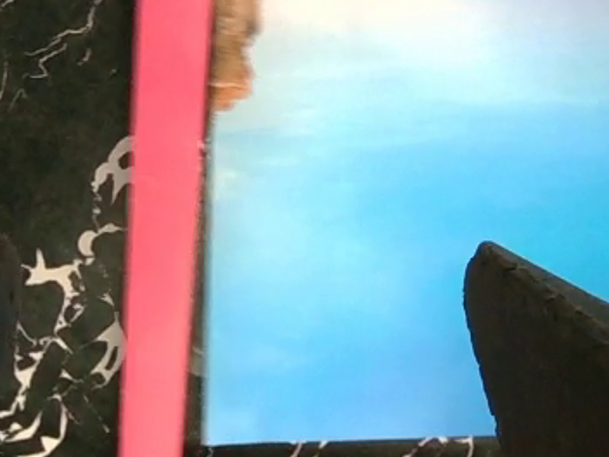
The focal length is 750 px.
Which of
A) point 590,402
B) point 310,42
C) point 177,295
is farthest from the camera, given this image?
point 177,295

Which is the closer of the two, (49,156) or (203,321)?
(49,156)

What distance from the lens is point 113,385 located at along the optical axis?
0.293m

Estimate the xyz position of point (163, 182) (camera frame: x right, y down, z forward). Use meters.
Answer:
(-0.049, -0.016, 0.258)

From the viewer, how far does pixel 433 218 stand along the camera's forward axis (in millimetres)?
281

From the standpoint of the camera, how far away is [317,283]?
0.284 m

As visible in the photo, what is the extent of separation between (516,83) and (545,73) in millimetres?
11

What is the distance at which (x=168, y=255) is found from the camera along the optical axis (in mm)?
268

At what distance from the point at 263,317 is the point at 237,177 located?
5.7cm

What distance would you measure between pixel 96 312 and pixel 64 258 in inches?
0.96

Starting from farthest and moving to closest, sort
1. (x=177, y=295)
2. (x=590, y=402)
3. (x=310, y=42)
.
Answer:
(x=177, y=295)
(x=310, y=42)
(x=590, y=402)

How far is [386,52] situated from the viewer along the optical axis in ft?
0.838

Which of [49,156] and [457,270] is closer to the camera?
[49,156]

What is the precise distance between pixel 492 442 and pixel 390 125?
14.7 cm

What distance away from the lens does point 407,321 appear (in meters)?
0.296

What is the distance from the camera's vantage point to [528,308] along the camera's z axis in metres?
0.121

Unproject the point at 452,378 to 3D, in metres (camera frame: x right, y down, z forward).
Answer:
(0.058, 0.059, 0.309)

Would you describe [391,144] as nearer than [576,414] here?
No

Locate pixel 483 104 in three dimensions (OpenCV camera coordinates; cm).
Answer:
(6.3, -4.4, 26.8)

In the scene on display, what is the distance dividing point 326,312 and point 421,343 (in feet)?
0.135

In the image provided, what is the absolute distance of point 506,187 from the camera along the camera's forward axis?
0.922 ft

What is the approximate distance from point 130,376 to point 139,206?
2.67 inches

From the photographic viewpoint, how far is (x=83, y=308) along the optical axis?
27.9 cm
